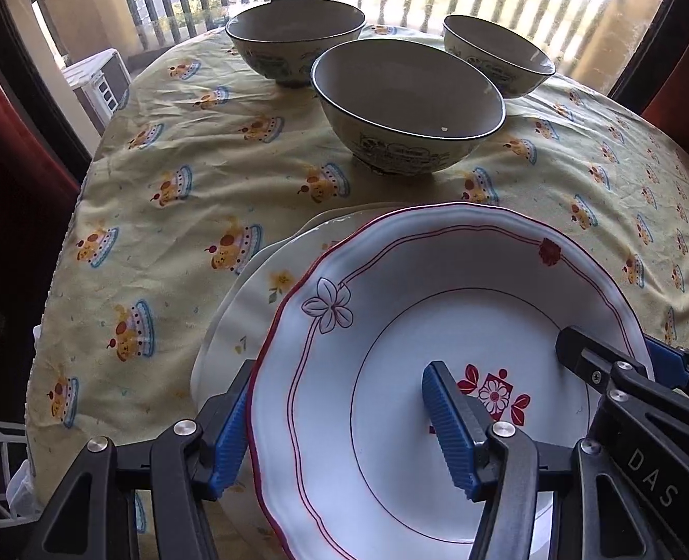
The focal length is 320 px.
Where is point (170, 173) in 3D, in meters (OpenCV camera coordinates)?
(-0.138, -0.085, 0.217)

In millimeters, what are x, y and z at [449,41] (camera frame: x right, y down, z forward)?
(100, -226, 228)

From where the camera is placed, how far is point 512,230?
0.436 feet

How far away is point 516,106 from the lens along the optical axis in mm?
283

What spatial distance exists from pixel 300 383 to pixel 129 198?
0.21 metres

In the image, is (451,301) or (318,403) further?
(451,301)

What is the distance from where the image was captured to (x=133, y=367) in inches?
6.20

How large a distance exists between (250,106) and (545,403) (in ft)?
1.01

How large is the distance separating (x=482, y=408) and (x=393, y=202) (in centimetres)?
15.5

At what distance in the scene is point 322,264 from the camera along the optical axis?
0.12 metres

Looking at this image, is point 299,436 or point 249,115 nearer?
point 299,436

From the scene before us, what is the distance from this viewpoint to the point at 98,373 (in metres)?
0.15

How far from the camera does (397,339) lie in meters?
0.13

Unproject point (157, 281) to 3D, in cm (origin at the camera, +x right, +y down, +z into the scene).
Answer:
(-12.1, 0.0, 18.1)

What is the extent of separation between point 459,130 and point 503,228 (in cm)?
10.5

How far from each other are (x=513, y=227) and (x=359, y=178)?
121 millimetres

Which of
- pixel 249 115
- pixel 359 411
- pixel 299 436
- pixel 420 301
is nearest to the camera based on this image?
pixel 299 436

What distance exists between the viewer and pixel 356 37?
211mm

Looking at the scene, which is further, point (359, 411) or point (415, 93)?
point (415, 93)

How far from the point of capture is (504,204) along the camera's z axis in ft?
0.72

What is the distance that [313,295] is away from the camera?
113 millimetres

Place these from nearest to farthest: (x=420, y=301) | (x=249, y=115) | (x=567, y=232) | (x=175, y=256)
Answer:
(x=420, y=301) < (x=175, y=256) < (x=567, y=232) < (x=249, y=115)

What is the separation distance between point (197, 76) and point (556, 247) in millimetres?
362
